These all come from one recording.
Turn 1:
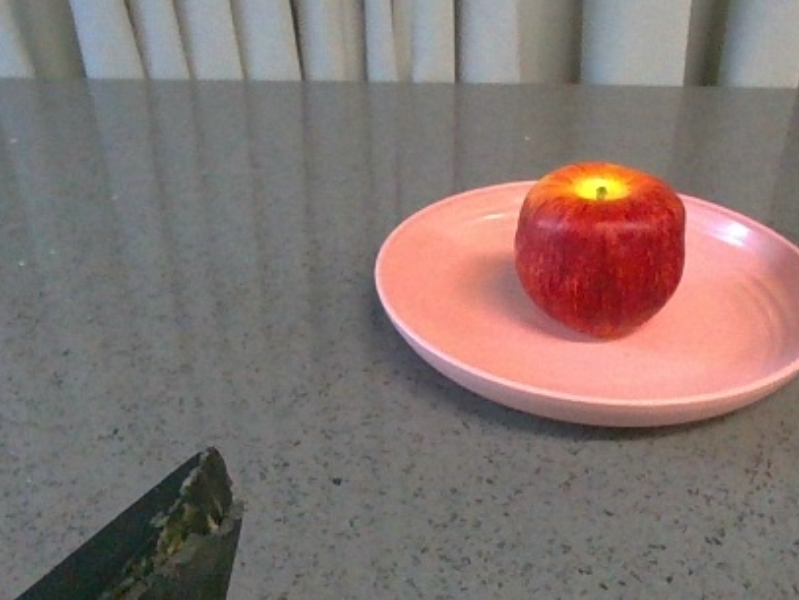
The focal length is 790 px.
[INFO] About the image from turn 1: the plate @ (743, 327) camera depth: 0.343 m
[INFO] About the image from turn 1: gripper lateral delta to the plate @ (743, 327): right by 0.108 m
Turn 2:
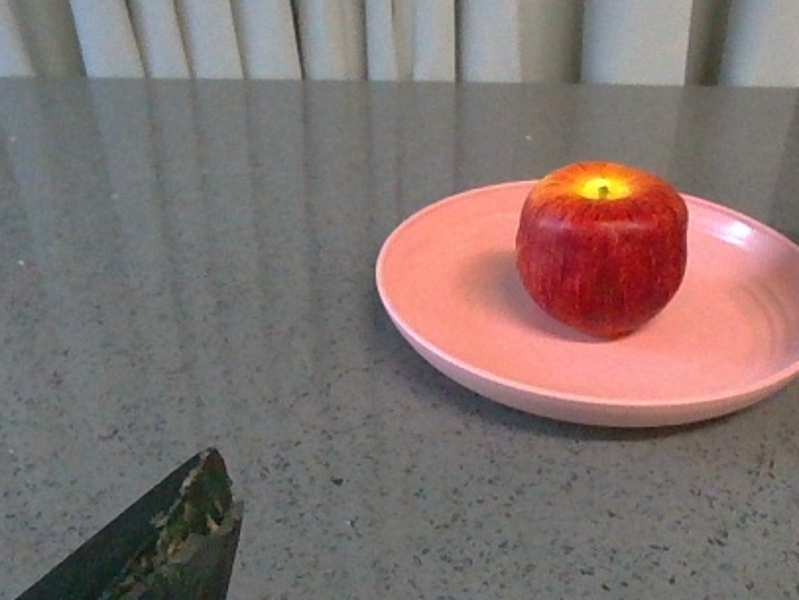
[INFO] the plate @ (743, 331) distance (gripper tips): 0.261 m
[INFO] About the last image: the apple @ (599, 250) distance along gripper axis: 0.193 m
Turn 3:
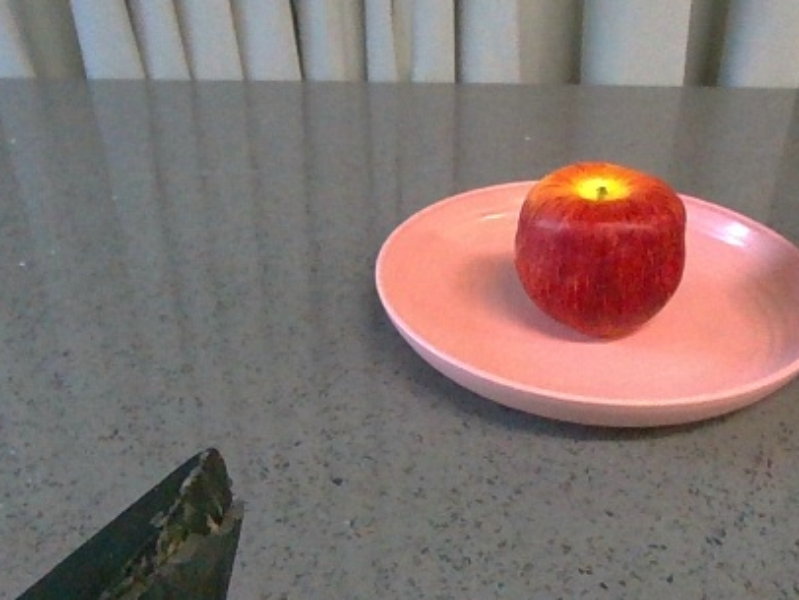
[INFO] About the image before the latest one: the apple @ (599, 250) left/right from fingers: right by 0.039 m
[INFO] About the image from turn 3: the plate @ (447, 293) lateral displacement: left by 0.021 m
